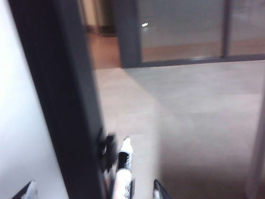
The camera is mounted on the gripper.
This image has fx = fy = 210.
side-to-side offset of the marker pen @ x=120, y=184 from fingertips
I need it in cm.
right: 1.2 centimeters

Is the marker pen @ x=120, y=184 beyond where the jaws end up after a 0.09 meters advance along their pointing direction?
no

